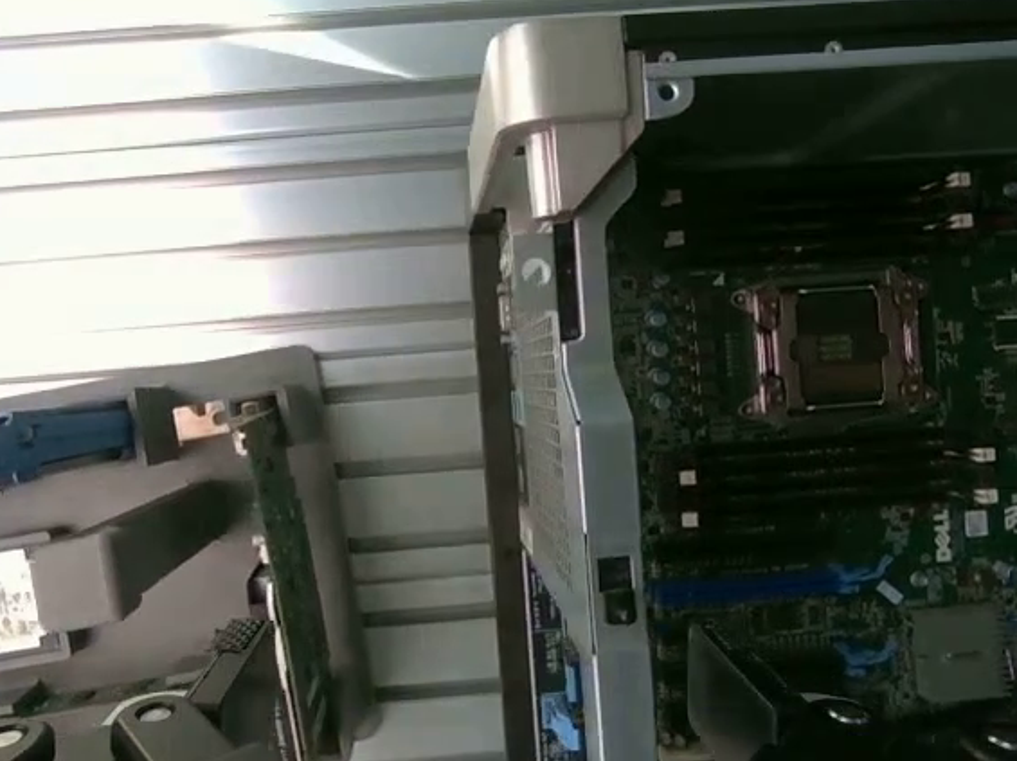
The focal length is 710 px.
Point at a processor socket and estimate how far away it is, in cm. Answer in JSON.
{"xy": [839, 339], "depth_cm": 35.5}
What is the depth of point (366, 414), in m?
0.374
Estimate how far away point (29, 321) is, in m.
0.371
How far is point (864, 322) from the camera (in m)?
0.355
